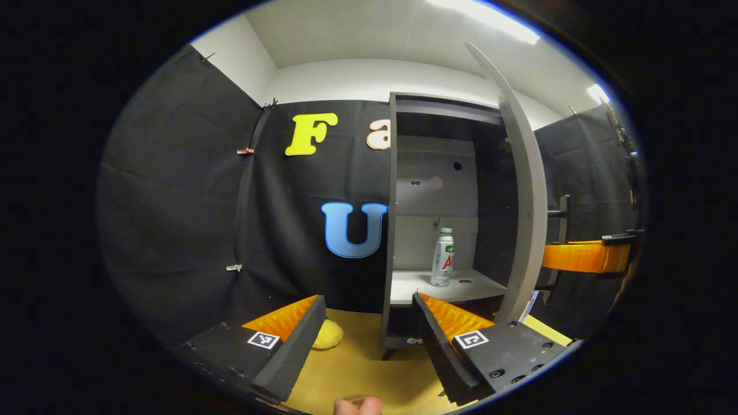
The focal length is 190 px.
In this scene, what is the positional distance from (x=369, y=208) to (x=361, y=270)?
1.138 ft

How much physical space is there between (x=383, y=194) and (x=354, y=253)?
35.3 cm

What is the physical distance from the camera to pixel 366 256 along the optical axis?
868 mm

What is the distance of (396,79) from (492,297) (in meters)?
1.474

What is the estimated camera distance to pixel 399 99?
44.4 cm

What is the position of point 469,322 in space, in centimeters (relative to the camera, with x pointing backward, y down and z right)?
(-8.4, 8.1, 6.5)

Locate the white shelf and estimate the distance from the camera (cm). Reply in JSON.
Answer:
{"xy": [415, 285], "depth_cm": 52.4}

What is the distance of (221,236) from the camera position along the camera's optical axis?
0.692 m

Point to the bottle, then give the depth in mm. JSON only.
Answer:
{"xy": [443, 257], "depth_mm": 497}

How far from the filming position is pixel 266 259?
2.784 feet

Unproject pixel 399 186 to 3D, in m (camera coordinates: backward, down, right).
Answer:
(-0.711, -0.107, 0.124)

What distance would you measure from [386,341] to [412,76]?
167.9cm

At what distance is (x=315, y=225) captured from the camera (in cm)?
87.6

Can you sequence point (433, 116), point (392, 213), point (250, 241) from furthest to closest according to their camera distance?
1. point (250, 241)
2. point (433, 116)
3. point (392, 213)

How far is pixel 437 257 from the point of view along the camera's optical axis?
509 mm

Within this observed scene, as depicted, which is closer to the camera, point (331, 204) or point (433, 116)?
point (433, 116)

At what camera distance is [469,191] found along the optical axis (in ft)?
2.229

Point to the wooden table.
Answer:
(357, 369)

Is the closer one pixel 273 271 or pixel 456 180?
pixel 456 180

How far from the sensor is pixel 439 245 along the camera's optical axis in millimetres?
513

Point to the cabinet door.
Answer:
[522,190]
